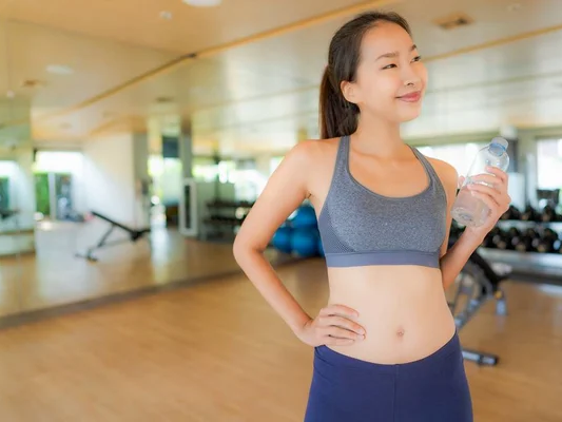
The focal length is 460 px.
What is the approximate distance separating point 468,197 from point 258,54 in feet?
14.0

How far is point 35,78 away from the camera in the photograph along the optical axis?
505cm

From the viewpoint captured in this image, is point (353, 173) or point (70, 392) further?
point (70, 392)

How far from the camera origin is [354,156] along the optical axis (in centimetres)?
90

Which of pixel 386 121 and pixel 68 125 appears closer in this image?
pixel 386 121

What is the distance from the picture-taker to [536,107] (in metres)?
7.43

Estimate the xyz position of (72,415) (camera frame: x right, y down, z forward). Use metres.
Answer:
(-1.06, 1.04, 2.36)

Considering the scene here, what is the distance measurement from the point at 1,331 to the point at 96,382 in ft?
5.12

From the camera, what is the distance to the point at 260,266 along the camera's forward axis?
2.99 ft

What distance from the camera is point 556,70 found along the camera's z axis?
5387 millimetres

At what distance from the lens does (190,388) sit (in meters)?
2.64

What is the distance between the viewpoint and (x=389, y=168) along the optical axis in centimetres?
90

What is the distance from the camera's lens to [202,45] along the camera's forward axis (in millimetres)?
4634

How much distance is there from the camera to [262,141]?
7610mm

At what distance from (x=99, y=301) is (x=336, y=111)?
163 inches

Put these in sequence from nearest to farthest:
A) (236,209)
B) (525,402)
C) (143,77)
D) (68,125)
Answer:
(525,402) < (143,77) < (68,125) < (236,209)

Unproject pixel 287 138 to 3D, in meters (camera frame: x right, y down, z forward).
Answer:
(0.12, -1.35, 8.65)

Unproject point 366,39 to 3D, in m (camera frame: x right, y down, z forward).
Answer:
(0.16, -0.32, 0.86)

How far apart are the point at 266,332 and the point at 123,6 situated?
2.74 meters

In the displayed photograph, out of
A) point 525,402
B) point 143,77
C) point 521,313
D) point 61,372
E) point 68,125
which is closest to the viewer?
point 525,402

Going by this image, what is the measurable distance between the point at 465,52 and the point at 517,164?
2905 millimetres

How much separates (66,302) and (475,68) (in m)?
5.01

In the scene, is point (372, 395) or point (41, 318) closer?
point (372, 395)
